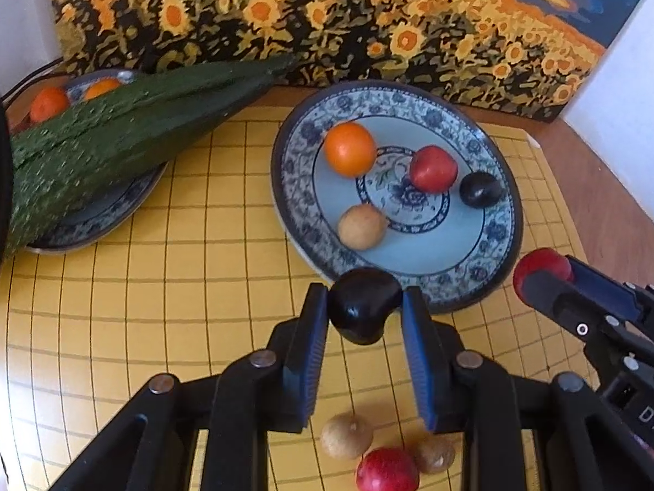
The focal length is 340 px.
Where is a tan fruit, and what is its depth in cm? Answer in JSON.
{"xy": [362, 224], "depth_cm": 17.9}
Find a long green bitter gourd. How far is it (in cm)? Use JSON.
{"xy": [101, 146], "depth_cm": 13.0}
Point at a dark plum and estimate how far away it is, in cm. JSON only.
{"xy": [365, 308], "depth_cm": 11.0}
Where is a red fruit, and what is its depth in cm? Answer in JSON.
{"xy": [388, 474], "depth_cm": 11.8}
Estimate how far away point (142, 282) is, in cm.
15.4
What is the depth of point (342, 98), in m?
0.237
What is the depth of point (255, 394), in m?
0.066
